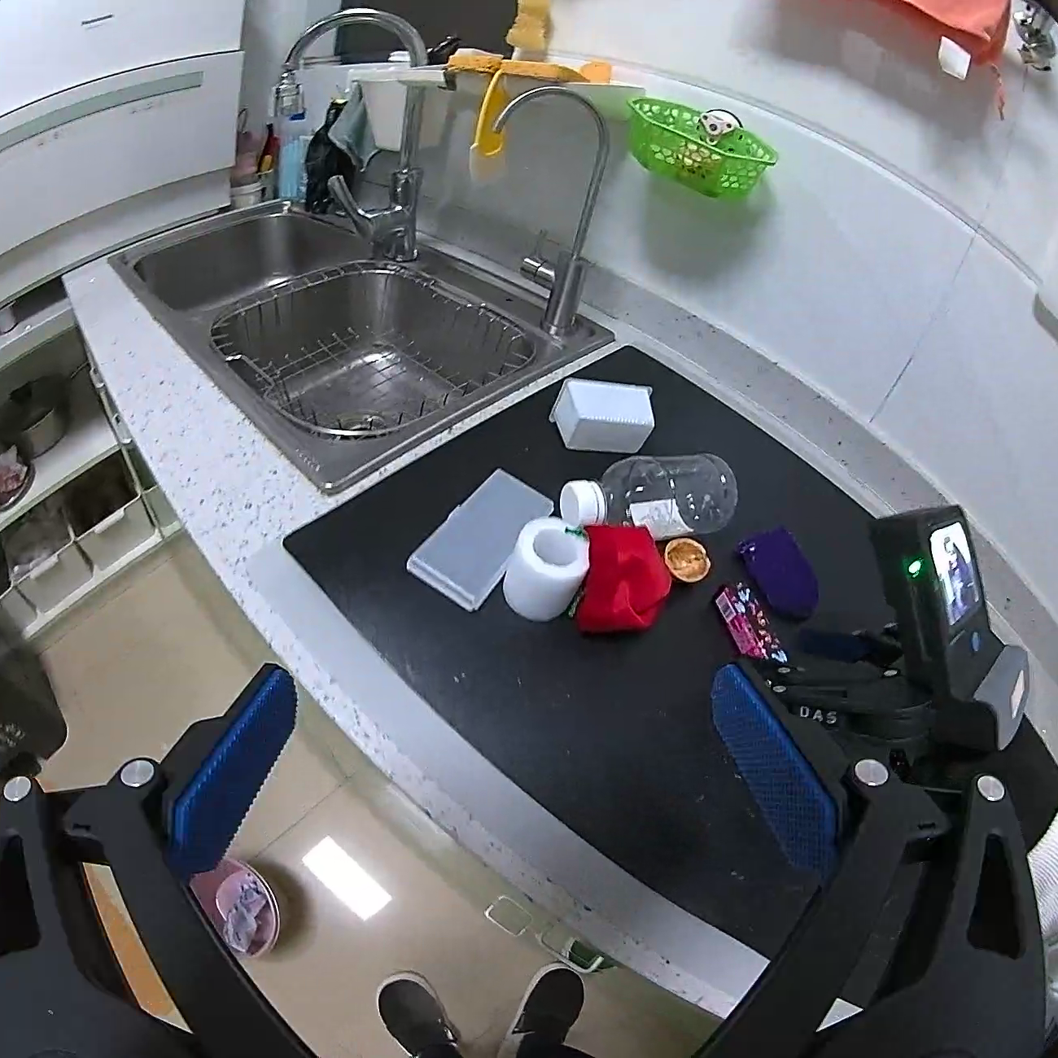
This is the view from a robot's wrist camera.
How far is the tape roll from where the picture was taken? Reply in plain English. -> Close to 265 mm.
How wide is the white box located at column 597, row 417, for grasping purposes? Reply in plain English. -> It measures about 56 mm.
the tape roll how wide
Reply in plain English. -> 40 mm, roughly.
From this vantage point, how far off is the white box located at column 597, row 417? Reply in plain English. -> Roughly 372 mm from the viewpoint.
which is bigger between the tape roll and the white box located at column 597, row 417
Reply in plain English. -> I'd go with the white box.
In this picture, how far from the camera is the white lid located at column 579, row 497? Reply in plain English. -> The white lid located at column 579, row 497 sits about 307 mm away.
